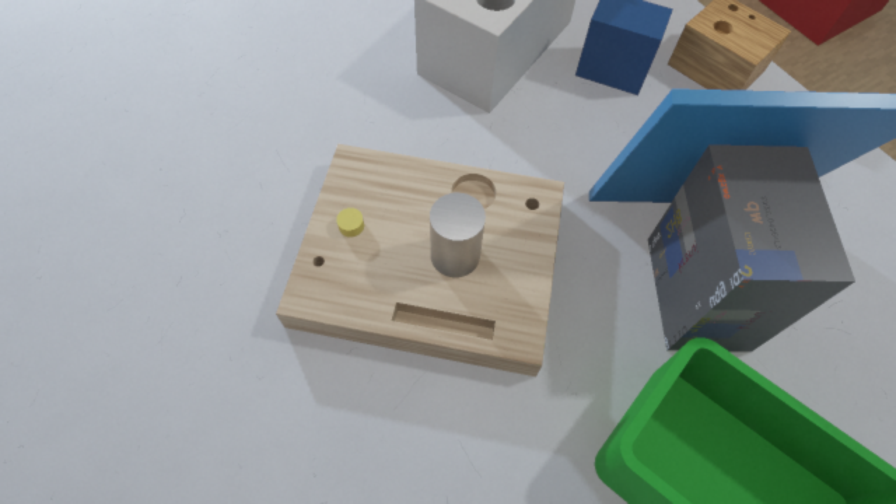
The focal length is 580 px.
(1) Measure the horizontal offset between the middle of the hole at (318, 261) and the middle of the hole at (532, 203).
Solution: 14.5 cm
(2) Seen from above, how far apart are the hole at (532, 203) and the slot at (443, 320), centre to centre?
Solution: 10.3 cm
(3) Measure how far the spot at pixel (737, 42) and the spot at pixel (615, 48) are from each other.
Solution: 9.3 cm
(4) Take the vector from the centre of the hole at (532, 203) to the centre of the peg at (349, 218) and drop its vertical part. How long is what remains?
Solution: 12.1 cm
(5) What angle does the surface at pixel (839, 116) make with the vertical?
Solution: 16 deg
